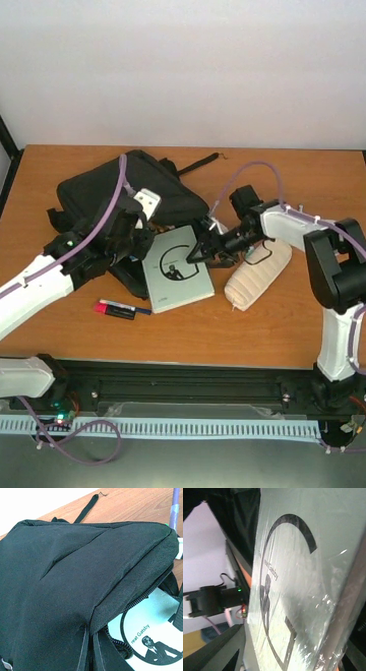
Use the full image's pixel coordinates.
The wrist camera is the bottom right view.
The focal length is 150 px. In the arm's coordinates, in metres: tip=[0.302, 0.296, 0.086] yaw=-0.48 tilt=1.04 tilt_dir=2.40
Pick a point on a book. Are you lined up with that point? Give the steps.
Book: pixel (318, 545)
Going straight down, the gripper lands at: (290, 631)
Error right in the picture ≈ 0.017 m
Error up in the picture ≈ 0.055 m
Picture right, in the arm's axes = (cos(yaw), sin(yaw)) = (cos(-0.48), sin(-0.48)) = (0.887, -0.462)
Picture up, in the arm's axes = (-sin(yaw), cos(yaw)) = (0.462, 0.887)
Move = error right · picture right + error up · picture up = 0.017 · (0.887, -0.462) + 0.055 · (0.462, 0.887) = (0.040, 0.041) m
New position = tip + move = (0.302, 0.296) + (0.040, 0.041) = (0.342, 0.337) m
Distance to move = √(0.040² + 0.041²) = 0.057 m
Lined up (within 0.02 m)? 0.057 ≥ 0.02, so no
